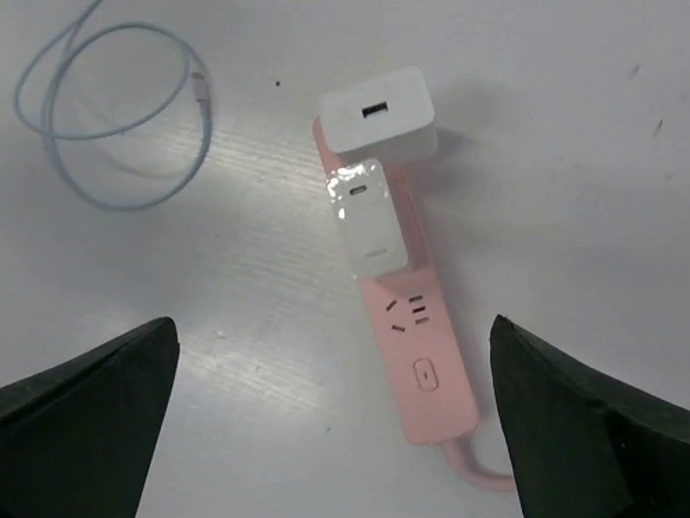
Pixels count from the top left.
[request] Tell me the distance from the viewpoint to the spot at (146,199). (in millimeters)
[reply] 377
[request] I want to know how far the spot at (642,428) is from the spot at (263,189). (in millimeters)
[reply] 309
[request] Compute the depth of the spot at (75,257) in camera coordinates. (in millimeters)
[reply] 386
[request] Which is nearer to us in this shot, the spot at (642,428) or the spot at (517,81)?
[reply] spot at (642,428)
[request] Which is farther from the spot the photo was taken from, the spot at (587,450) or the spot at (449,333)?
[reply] spot at (449,333)
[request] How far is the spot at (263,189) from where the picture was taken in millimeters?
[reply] 361
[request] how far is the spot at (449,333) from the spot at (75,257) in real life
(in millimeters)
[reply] 265
